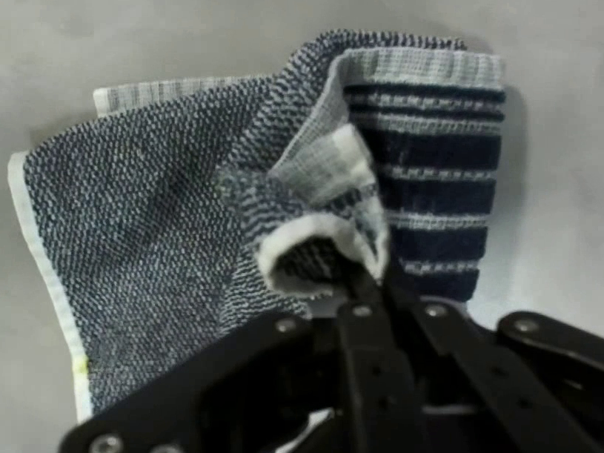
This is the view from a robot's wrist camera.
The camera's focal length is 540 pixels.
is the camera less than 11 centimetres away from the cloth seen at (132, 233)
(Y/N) N
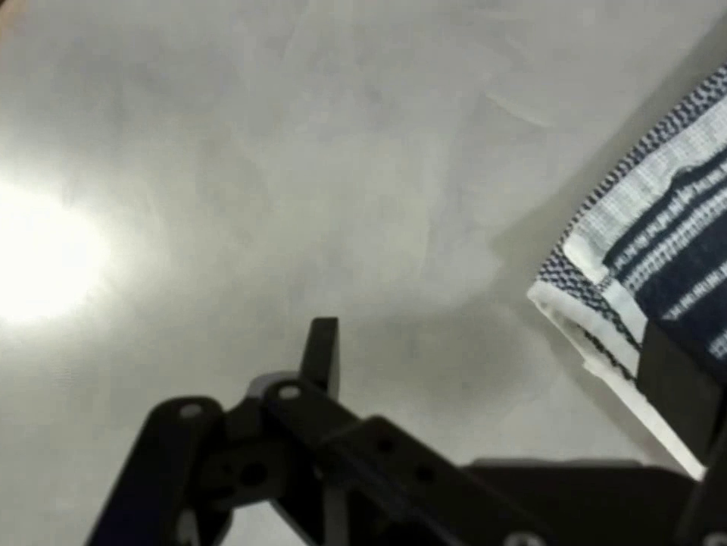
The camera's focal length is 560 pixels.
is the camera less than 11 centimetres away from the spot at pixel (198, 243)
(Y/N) N
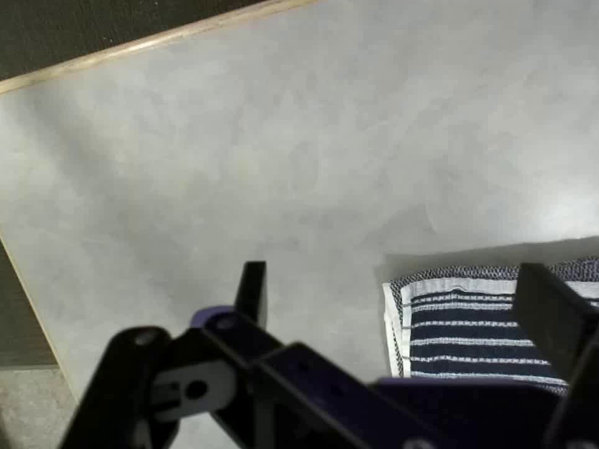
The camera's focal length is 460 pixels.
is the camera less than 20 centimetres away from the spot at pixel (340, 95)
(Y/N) N
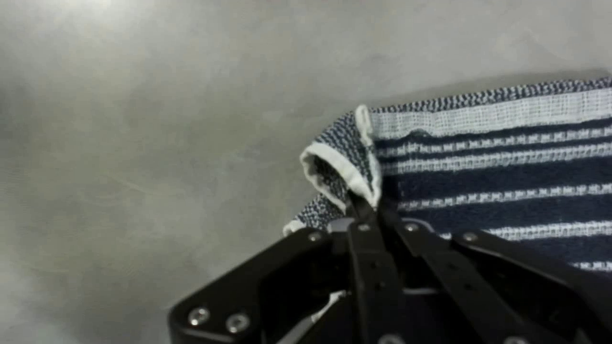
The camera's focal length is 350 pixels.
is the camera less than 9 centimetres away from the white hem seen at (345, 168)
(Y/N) N
